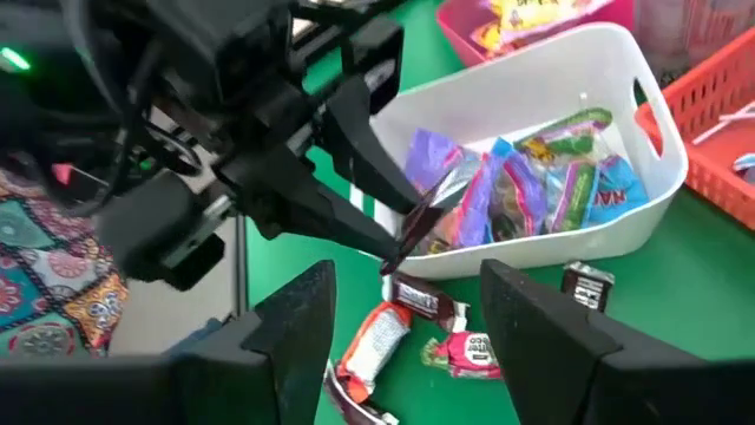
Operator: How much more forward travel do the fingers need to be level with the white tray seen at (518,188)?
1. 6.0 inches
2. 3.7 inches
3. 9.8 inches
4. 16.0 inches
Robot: 1.
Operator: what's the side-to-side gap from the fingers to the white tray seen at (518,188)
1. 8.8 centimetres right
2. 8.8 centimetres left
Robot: 1.
